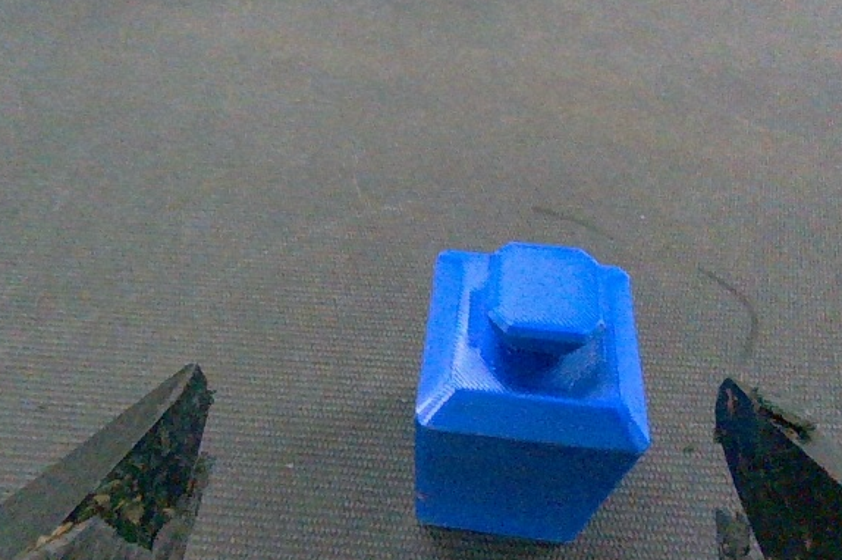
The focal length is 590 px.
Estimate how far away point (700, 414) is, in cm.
19.9
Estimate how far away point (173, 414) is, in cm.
8.8
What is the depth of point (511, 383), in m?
0.113
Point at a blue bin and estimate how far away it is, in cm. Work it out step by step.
Location: (531, 414)
Opposite edges: (422, 377), (644, 405)
Size in pixels = √((644 − 422)² + (405 − 377)²) = 224 px
True size ≈ 4.2 cm
Distance from the camera = focal length × true size ÷ size in pixels = 590 × 4.2 ÷ 224 = 11.1 cm
